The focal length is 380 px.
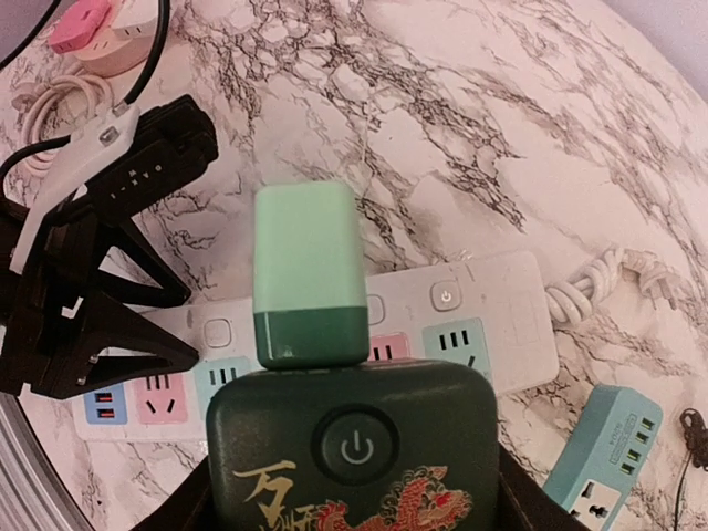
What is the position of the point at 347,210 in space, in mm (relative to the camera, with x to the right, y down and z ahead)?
(1, -13, 92)

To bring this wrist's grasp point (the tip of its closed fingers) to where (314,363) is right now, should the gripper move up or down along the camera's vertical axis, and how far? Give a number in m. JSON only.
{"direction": "up", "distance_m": 0.030}

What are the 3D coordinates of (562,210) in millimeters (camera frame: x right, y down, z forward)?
(155, -37, 241)

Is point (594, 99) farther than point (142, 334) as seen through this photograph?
Yes

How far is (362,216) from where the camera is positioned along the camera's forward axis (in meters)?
0.244

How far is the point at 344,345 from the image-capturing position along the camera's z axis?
8.4cm

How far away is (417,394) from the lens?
6.5 cm

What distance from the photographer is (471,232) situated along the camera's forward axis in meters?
0.239

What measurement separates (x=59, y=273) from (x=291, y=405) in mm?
125

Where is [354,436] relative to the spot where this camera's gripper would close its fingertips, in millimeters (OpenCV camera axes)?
(1, -22, -32)

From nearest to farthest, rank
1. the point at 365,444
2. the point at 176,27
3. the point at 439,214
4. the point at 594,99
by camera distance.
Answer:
the point at 365,444 → the point at 439,214 → the point at 594,99 → the point at 176,27

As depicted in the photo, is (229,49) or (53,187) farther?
(229,49)

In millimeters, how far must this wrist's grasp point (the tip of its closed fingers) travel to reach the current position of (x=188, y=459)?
172

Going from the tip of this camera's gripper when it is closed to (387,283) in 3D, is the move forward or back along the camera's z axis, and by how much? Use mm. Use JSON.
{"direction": "forward", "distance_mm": 109}

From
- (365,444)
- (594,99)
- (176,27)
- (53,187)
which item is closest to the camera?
(365,444)

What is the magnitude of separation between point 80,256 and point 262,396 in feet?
0.411

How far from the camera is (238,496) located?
0.194 feet

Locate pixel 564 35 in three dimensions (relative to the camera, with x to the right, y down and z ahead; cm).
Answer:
(21.2, -21.9, 28.2)

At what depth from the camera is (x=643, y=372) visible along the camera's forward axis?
0.212m

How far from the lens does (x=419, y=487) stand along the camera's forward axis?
60 mm

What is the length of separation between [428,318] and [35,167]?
35.8 cm

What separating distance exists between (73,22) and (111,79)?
8.0 cm

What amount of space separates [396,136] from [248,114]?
111 millimetres

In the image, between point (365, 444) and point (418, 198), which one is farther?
point (418, 198)

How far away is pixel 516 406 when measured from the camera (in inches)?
8.38

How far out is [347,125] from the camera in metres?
0.260

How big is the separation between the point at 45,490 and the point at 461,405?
0.334 meters
